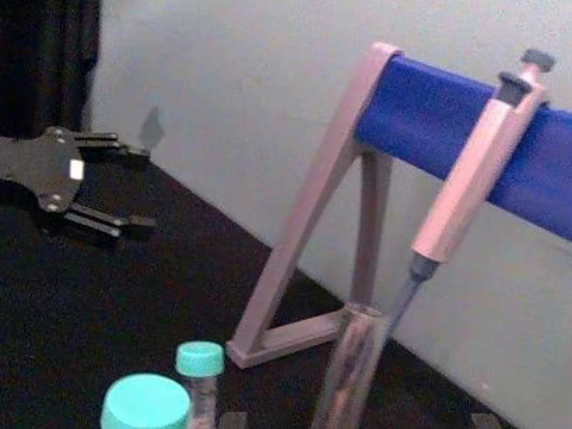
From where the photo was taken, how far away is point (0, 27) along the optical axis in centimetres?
93.9

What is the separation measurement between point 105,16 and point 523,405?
86.8cm

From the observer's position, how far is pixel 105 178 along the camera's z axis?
79.5 cm

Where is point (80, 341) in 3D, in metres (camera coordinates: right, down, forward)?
(-0.164, 0.103, 0.449)

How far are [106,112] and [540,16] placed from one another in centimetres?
76.1

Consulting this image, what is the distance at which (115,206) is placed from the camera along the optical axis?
28.21 inches

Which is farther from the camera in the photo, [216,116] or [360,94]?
[216,116]

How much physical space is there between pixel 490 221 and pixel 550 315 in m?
0.095

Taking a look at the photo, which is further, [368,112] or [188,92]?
[188,92]

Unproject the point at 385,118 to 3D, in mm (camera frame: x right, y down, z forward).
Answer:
(73, -70, 406)

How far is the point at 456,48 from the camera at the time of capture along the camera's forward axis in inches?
19.19

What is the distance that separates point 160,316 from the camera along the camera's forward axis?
1.661 ft

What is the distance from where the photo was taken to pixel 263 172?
0.701 metres

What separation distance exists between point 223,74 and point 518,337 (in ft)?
1.622

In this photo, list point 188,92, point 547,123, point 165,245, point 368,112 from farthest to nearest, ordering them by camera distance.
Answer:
point 188,92 > point 165,245 > point 368,112 > point 547,123

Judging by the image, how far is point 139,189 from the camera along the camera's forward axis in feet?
2.562

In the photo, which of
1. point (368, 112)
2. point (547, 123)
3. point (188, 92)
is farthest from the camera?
point (188, 92)

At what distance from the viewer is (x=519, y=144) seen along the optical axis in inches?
13.06

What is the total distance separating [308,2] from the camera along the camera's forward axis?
617 millimetres

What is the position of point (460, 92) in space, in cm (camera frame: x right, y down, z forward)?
(11.7, -8.2, 36.7)

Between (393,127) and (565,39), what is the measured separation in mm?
156

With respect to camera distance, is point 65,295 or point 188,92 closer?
point 65,295

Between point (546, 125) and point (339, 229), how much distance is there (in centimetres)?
31.2
